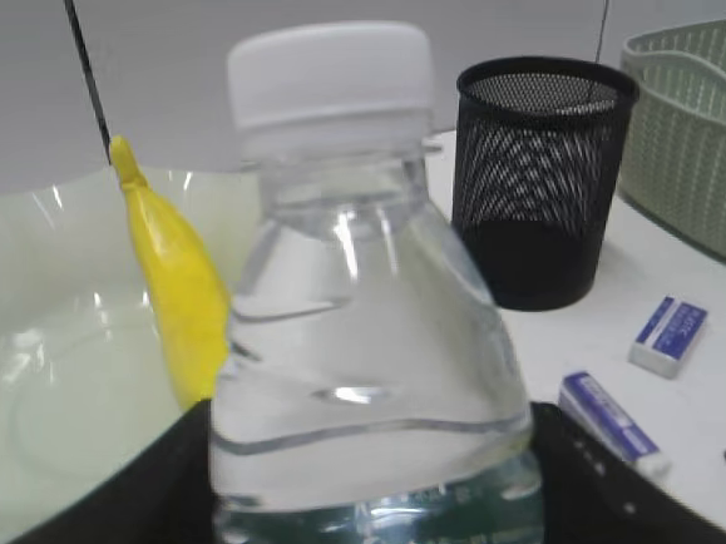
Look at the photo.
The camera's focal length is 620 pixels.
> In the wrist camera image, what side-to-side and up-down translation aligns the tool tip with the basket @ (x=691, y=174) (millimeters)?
Move 173mm to the right and 7mm up to align with the basket @ (x=691, y=174).
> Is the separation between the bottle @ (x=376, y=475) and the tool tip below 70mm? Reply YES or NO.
YES.
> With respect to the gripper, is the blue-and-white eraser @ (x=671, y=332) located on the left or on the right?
Hmm, right.
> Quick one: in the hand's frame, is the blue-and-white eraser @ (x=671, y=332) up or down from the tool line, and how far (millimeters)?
The up/down move of the end effector in its own frame that lines it up with the blue-and-white eraser @ (x=671, y=332) is 47mm down.
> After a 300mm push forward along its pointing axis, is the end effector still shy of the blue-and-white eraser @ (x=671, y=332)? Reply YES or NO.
NO.
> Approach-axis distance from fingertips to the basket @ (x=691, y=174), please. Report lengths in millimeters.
Looks like 234mm.
